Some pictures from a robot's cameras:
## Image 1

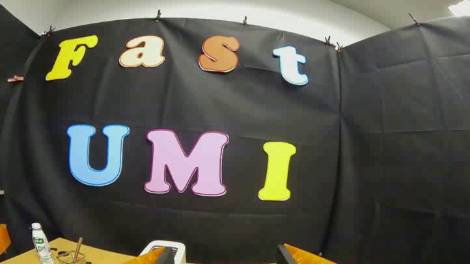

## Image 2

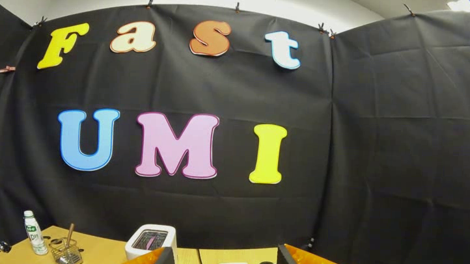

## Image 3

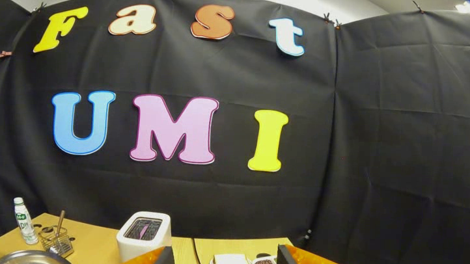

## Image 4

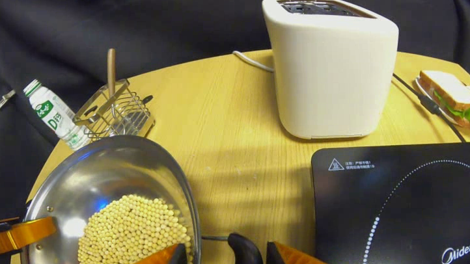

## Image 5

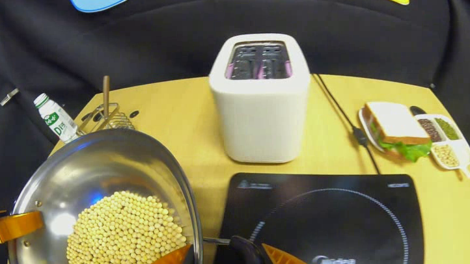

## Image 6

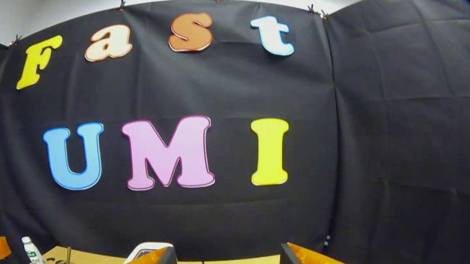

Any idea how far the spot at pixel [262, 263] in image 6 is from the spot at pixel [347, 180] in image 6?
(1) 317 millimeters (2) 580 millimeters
2
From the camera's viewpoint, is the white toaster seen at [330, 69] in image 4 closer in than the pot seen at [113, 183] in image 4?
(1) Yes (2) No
1
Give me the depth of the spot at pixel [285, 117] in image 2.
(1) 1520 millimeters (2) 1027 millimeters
2
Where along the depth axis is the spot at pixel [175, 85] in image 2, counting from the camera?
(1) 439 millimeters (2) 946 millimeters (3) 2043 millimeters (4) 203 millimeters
2
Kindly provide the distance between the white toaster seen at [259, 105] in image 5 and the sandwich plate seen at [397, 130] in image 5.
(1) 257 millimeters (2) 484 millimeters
1
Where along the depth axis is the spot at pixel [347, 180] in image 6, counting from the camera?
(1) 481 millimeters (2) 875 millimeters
2
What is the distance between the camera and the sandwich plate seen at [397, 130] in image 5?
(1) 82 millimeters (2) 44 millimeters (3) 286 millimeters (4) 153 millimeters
3
